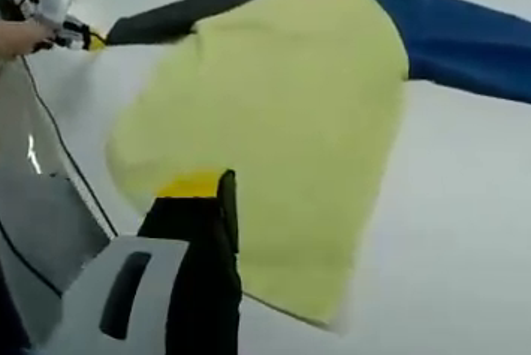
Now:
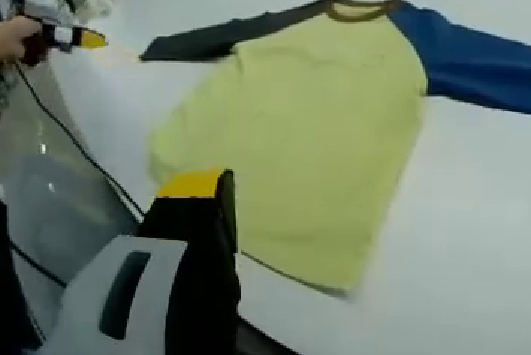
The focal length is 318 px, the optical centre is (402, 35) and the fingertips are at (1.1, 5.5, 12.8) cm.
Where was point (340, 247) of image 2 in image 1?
[319, 267]
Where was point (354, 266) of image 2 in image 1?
[335, 293]
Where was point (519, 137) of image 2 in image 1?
[513, 129]
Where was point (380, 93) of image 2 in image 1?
[354, 77]
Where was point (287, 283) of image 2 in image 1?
[266, 312]
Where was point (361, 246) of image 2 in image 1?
[341, 265]
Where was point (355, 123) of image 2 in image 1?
[326, 114]
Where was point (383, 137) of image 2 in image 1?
[360, 128]
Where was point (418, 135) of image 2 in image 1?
[399, 126]
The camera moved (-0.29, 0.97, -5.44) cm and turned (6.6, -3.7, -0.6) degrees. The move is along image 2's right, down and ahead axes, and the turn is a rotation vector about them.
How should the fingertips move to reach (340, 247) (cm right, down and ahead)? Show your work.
Same point in image 1: (319, 267)
Lens distortion: too large to triangulate
Depth by eye ≈ 21.9 cm
Right of the camera ≈ -5.2 cm
Down from the camera ≈ 17.8 cm
From the fingertips = (right, down, depth) - fingertips = (-5.2, 17.8, 21.9) - (1.1, 5.5, 12.8) = (-6.3, 12.3, 9.1) cm
Between the fingers? no
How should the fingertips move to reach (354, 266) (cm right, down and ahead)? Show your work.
Same point in image 1: (335, 293)
Lens distortion: too large to triangulate
Depth by eye ≈ 20.4 cm
Right of the camera ≈ -3.9 cm
Down from the camera ≈ 18.6 cm
From the fingertips = (right, down, depth) - fingertips = (-3.9, 18.6, 20.4) - (1.1, 5.5, 12.8) = (-5.0, 13.1, 7.6) cm
Between the fingers? no
